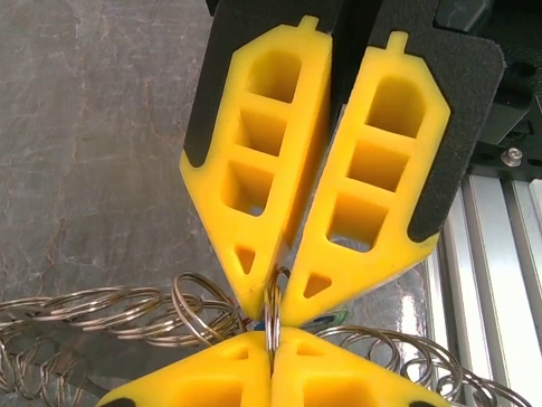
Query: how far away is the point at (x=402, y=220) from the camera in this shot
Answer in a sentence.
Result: The range from the camera to the point at (x=402, y=220) is 8.7 centimeters.
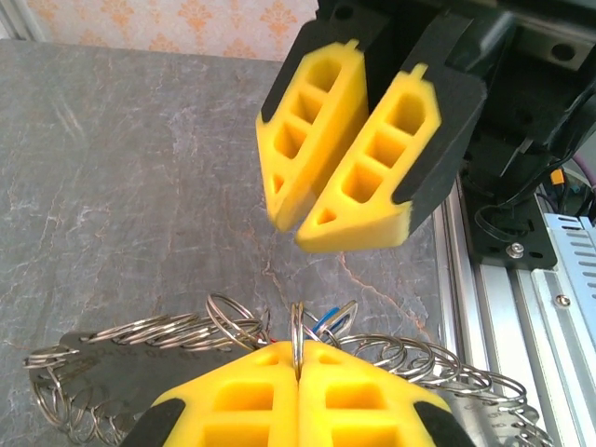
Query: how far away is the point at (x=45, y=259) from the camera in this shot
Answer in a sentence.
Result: The range from the camera to the point at (x=45, y=259) is 31.9 centimeters.
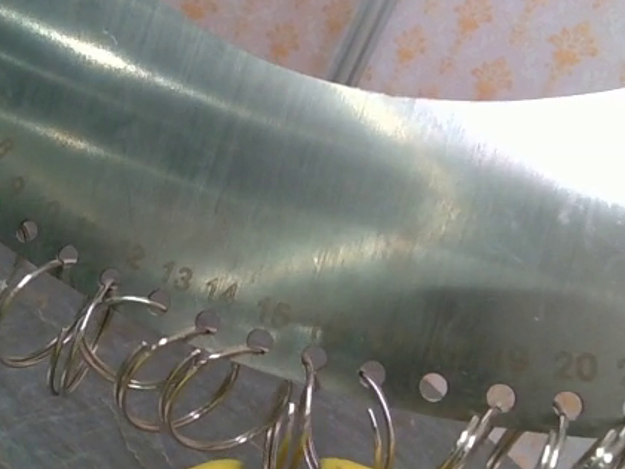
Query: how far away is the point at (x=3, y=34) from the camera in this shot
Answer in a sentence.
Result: The range from the camera to the point at (x=3, y=34) is 10.9 centimeters.
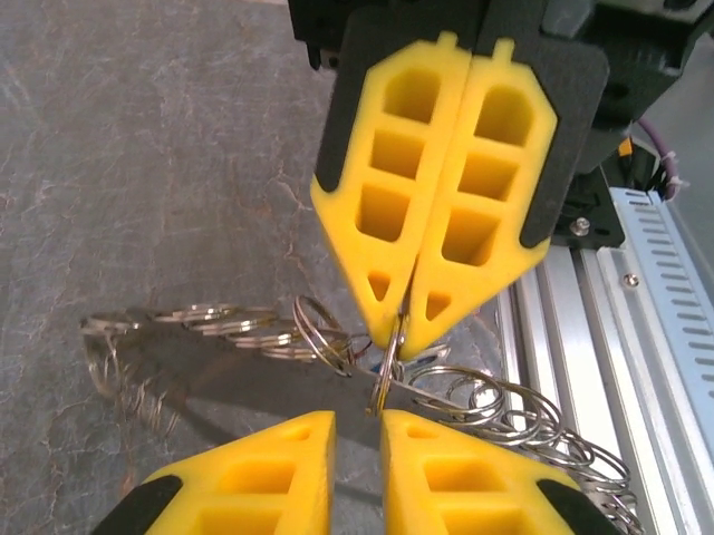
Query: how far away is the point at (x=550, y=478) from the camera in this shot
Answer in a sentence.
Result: The range from the camera to the point at (x=550, y=478) is 6.4 centimeters.
